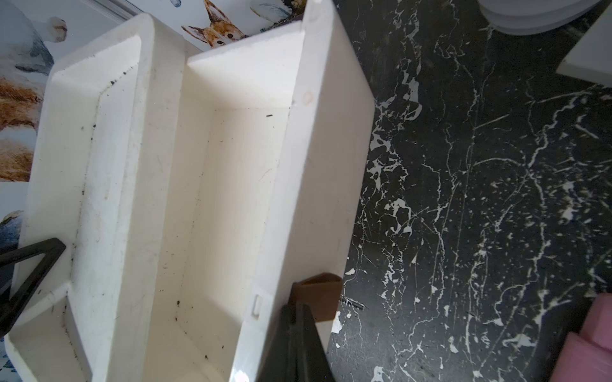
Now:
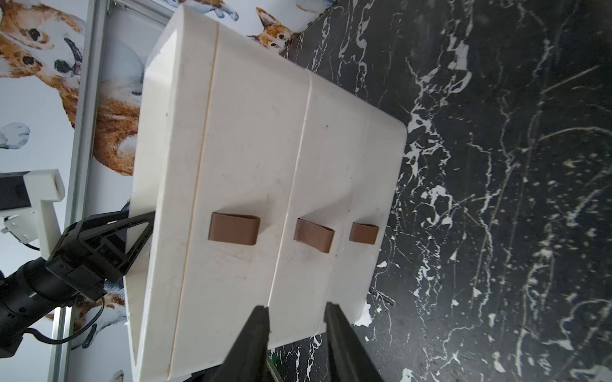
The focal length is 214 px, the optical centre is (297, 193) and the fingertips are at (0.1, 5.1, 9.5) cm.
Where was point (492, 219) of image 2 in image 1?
[443, 227]
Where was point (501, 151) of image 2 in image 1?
[447, 172]
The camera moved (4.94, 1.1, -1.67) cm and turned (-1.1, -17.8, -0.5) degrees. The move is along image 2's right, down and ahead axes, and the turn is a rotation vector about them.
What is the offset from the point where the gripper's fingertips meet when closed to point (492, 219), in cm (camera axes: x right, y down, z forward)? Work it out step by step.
Match in image 1: (443, 227)
Lens distortion: small
With the camera's turn undone = (443, 227) rotated by (1.1, 17.8, 0.5) degrees = (571, 236)
Shift in x = 571 - 492 = 79 px
Pixels from centre = 571 - 297 = 274 px
Depth = (focal length * move right - pixels from centre * move ahead) / shift = (214 * 4.94 - 274 * (-1.67)) / 79 = (1057.16 - (-457.58)) / 79 = 1514.74 / 79 = 19.2 cm
Right of the camera ≈ 17.6 cm
Down from the camera ≈ 2.1 cm
Offset = (right, down, depth) - fingertips = (17.6, 2.1, 19.2) - (0.1, 5.1, 9.5) = (17.5, -3.0, 9.7) cm
Would closing now pinch that exact spot? no
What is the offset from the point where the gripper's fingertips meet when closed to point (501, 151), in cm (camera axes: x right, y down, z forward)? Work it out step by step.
Match in image 1: (447, 172)
Lens distortion: small
With the camera's turn undone = (447, 172) rotated by (1.1, 17.8, 0.5) degrees = (580, 162)
Shift in x = 580 - 501 = 79 px
Pixels from centre = 580 - 297 = 283 px
Depth = (focal length * move right - pixels from centre * move ahead) / shift = (214 * 4.94 - 283 * (-1.67)) / 79 = (1057.16 - (-472.61)) / 79 = 1529.77 / 79 = 19.4 cm
Right of the camera ≈ 18.6 cm
Down from the camera ≈ -3.6 cm
Offset = (right, down, depth) - fingertips = (18.6, -3.6, 19.4) - (0.1, 5.1, 9.5) = (18.5, -8.7, 9.9) cm
Would closing now pinch that exact spot? no
